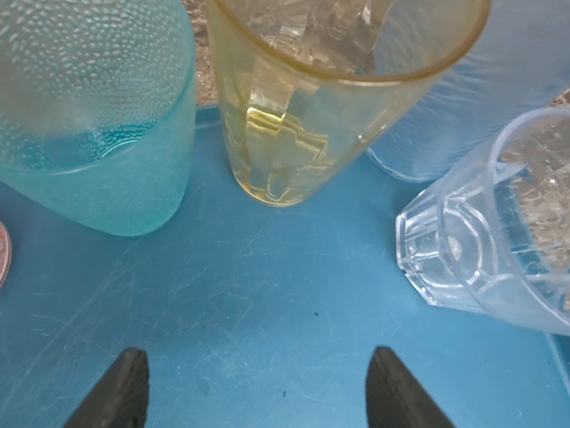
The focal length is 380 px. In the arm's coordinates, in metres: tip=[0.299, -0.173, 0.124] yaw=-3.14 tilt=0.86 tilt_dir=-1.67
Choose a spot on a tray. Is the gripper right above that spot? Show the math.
Tray: pixel (246, 298)
Spot straight below the gripper: (228, 349)
Gap right in the picture: about 0.009 m
Gap up in the picture: about 0.023 m
Picture right, in the arm's axes = (cos(yaw), sin(yaw)) = (cos(-3.14), sin(-3.14)) = (-1.000, -0.002)
Picture up, in the arm's axes = (-sin(yaw), cos(yaw)) = (0.002, -1.000)
Move = gap right * picture right + gap up * picture up = 0.009 * (-1.000, -0.002) + 0.023 * (0.002, -1.000) = (-0.009, -0.023) m
New position = tip + move = (0.299, -0.173) + (-0.009, -0.023) = (0.290, -0.196) m
Distance to move = sqrt((-0.009)^2 + (-0.023)^2) = 0.025 m
Lined up (within 0.02 m)? 0.025 >= 0.02, so no
